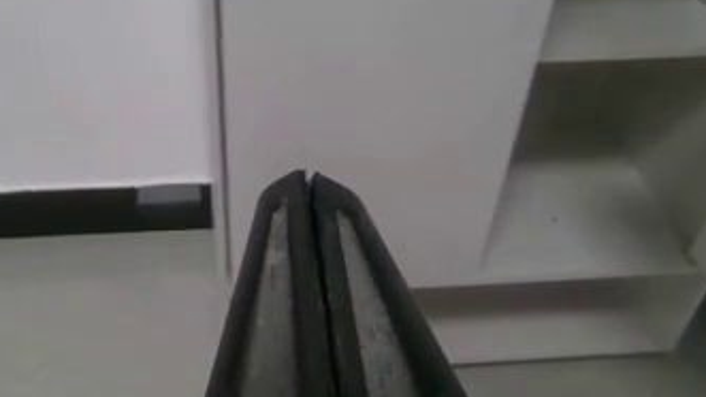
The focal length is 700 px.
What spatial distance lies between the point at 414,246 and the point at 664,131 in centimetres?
27.7

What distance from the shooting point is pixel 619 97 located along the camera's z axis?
740 millimetres

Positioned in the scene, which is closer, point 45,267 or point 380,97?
point 380,97

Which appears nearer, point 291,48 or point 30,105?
point 291,48

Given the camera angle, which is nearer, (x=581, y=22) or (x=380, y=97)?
(x=380, y=97)

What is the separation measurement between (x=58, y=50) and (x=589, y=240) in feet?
1.706

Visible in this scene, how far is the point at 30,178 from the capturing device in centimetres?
69.3

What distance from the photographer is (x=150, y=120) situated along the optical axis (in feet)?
2.259

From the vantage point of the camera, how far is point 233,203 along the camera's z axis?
0.500 metres

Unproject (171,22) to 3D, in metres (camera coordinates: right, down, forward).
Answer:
(-0.171, -0.165, 0.635)

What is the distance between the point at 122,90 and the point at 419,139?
0.324 m

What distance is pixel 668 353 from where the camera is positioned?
735 millimetres

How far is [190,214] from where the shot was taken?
756 mm

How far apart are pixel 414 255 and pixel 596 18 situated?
239 mm

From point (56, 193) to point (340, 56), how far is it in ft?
1.346

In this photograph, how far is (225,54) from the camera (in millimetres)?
426

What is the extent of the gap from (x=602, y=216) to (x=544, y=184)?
59mm

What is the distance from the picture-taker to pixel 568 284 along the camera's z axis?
746mm

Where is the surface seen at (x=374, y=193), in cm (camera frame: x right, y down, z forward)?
(1.3, -0.4, 52.3)

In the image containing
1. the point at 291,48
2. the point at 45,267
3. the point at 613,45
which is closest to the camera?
the point at 291,48

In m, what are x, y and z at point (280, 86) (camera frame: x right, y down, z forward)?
(-0.049, -0.073, 0.449)

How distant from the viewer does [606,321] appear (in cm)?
74.1

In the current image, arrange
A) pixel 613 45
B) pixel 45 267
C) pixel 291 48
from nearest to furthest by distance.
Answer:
pixel 291 48 → pixel 613 45 → pixel 45 267
